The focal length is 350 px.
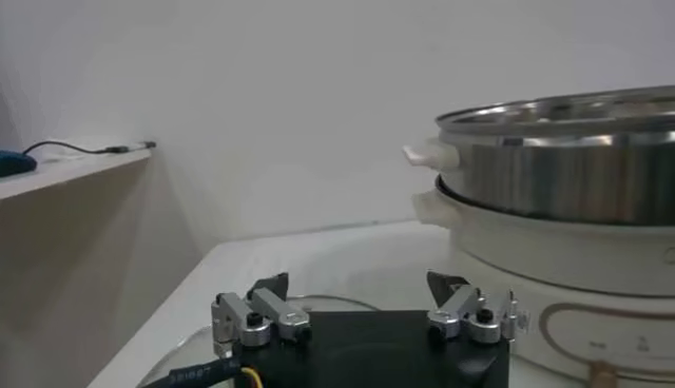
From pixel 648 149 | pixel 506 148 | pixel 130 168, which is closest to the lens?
pixel 648 149

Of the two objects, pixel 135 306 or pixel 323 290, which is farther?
pixel 135 306

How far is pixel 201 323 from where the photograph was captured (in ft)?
1.465

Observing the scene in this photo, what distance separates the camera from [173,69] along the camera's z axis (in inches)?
25.20

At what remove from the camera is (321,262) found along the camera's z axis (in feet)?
1.892

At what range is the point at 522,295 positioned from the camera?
0.290 metres

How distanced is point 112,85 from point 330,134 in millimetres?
425

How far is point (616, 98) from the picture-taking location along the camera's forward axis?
0.422 metres

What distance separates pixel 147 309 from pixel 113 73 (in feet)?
1.651

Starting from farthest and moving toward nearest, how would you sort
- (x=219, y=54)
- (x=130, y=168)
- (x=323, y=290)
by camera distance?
(x=130, y=168)
(x=219, y=54)
(x=323, y=290)

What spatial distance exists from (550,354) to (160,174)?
698 mm

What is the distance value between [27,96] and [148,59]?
0.256m

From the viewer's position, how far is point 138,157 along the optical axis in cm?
63.6

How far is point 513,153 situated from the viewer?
262mm

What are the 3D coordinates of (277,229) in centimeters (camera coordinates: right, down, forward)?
(-13.0, 6.6, 71.8)

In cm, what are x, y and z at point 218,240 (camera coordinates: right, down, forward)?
(-25.7, 9.2, 72.7)

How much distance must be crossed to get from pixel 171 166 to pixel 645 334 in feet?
2.395

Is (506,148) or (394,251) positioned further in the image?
(394,251)

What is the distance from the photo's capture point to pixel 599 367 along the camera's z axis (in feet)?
0.848

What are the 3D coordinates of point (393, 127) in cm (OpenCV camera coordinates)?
(10.0, -13.2, 65.5)

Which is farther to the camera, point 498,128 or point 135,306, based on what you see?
point 135,306

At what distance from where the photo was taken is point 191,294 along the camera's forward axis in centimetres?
52.5

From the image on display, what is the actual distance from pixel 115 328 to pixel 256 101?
620 mm
